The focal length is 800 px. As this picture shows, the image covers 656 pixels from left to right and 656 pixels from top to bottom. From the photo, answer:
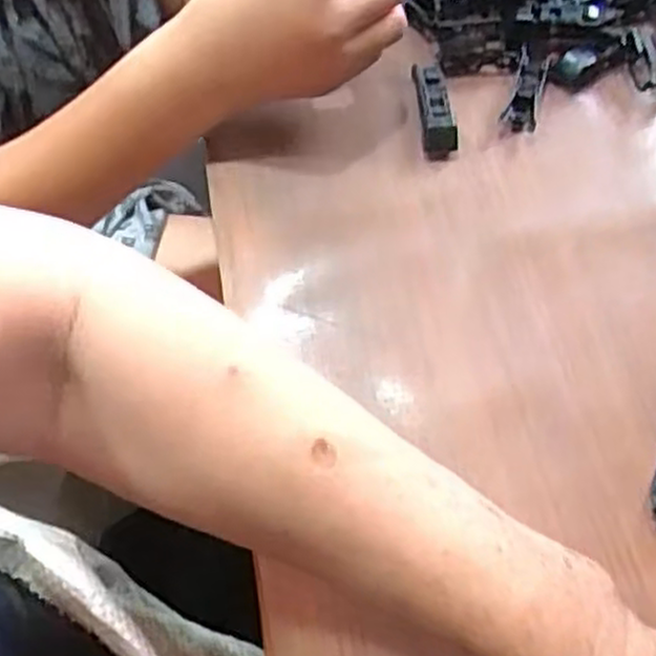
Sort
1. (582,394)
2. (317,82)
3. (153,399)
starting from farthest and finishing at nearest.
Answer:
1. (317,82)
2. (582,394)
3. (153,399)

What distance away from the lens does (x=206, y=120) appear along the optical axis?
431 millimetres

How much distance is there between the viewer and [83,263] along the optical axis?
0.843 ft

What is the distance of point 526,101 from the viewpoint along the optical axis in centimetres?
46.0

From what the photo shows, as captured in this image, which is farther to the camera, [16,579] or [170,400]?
[16,579]

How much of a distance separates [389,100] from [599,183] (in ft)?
0.42

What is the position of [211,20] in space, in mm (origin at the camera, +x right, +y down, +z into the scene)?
(-57, -151, 391)

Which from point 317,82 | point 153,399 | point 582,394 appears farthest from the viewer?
point 317,82

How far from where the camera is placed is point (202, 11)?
1.303 ft

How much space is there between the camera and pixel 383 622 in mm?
330

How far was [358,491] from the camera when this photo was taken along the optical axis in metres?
0.26

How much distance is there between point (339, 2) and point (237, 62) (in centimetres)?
5.8

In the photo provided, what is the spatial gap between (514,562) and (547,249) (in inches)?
7.95

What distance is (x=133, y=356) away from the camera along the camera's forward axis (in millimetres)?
252

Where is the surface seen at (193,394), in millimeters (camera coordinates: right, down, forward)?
(-42, 21, 254)

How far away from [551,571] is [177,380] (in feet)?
0.46

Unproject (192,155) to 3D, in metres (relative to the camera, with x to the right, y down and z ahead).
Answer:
(-0.108, -0.138, 0.639)

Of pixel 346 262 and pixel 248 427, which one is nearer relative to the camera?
pixel 248 427

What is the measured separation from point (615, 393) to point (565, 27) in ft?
0.76

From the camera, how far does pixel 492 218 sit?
430 millimetres

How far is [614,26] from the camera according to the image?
477mm

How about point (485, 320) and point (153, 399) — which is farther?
point (485, 320)

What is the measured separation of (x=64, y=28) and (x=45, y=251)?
1.863 feet
